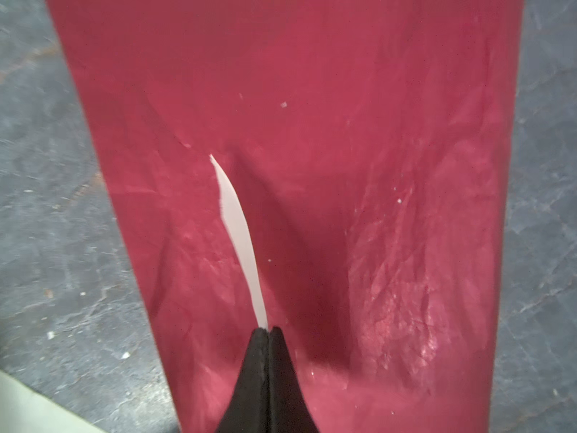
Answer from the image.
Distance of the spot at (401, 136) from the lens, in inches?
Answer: 4.4 inches
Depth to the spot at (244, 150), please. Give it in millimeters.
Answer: 132 millimeters
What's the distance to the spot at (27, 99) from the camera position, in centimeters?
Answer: 15.8 centimeters
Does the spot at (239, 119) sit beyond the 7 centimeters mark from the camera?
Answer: Yes
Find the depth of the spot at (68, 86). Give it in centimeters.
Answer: 15.9 centimeters
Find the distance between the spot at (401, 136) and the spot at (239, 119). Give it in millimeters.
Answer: 83 millimeters
